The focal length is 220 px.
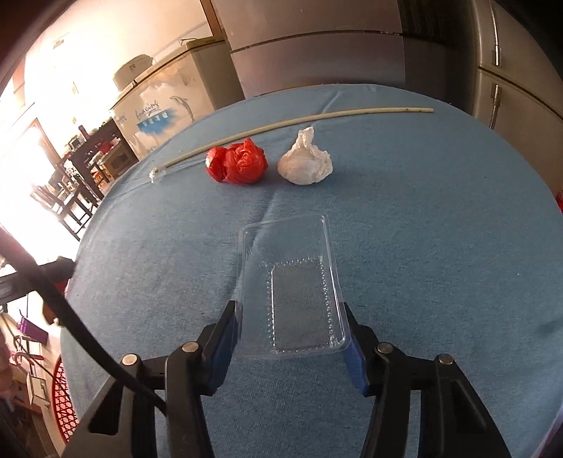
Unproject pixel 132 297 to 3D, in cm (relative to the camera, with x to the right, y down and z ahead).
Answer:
(-15.6, 5.1, 17.9)

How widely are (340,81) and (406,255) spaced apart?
1.960 ft

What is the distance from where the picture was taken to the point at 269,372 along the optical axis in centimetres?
11.9

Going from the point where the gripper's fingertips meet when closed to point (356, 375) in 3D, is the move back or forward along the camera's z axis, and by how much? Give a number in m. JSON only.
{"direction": "back", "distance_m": 0.055}

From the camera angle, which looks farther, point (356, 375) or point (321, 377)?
point (321, 377)

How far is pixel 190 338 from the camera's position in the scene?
14.3cm

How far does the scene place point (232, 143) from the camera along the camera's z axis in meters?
0.32

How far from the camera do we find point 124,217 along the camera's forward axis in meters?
0.28

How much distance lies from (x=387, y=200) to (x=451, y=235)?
0.219 ft

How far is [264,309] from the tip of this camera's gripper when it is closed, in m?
0.02

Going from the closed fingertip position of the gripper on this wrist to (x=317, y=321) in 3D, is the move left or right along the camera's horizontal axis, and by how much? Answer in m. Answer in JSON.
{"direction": "right", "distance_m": 0.020}

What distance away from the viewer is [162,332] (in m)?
0.15

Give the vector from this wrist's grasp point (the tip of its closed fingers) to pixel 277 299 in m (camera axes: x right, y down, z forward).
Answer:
(-0.006, -0.002, 0.015)

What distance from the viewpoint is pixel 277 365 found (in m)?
0.12

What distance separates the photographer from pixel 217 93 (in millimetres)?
752

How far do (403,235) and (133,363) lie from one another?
0.19 m

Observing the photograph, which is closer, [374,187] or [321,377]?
[321,377]

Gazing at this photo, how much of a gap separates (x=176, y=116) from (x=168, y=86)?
193 mm

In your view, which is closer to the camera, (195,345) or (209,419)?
(195,345)

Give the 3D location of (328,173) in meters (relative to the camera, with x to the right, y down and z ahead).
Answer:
(0.041, -0.070, 0.192)

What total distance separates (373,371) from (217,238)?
0.554 ft

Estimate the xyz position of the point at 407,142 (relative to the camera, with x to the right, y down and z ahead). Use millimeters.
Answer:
(161, -138, 224)

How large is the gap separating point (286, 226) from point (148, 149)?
1563 millimetres

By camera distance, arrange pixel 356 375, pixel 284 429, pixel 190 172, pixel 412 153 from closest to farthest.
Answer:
1. pixel 356 375
2. pixel 284 429
3. pixel 412 153
4. pixel 190 172

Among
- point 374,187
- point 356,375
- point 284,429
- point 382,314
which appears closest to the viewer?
point 356,375

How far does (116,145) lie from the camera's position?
217.0 cm

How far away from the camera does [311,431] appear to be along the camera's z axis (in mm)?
92
